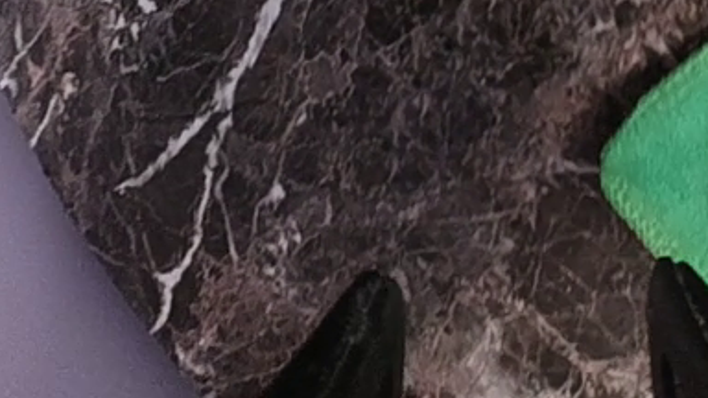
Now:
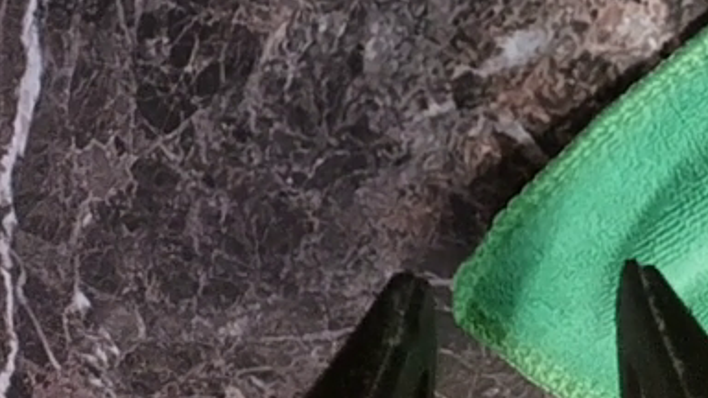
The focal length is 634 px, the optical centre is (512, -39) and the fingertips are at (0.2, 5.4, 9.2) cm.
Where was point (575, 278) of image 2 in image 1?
[694, 167]
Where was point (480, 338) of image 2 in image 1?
[617, 208]
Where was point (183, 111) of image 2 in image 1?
[404, 27]
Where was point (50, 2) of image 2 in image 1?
out of view
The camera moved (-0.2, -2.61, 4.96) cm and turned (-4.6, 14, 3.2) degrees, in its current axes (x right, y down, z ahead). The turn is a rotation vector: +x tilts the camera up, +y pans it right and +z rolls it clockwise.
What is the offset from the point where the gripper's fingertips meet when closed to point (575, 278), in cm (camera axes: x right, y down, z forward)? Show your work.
Match in image 1: (694, 167)
Lens distortion: too large to triangulate
Estimated depth ≈ 11.9 cm
Right of the camera ≈ 1.3 cm
Down from the camera ≈ 6.5 cm
From the fingertips = (right, down, depth) - fingertips = (1.3, 6.5, 11.9) - (0.2, 5.4, 9.2) = (1.1, 1.1, 2.7) cm
Would closing now pinch that exact spot? no
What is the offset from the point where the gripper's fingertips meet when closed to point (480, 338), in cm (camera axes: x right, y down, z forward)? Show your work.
Match in image 1: (617, 208)
Lens distortion: too large to triangulate
Estimated depth ≈ 11.6 cm
Right of the camera ≈ -0.7 cm
Down from the camera ≈ 7.9 cm
From the fingertips = (right, down, depth) - fingertips = (-0.7, 7.9, 11.6) - (0.2, 5.4, 9.2) = (-0.9, 2.5, 2.4) cm
Would closing now pinch that exact spot? no
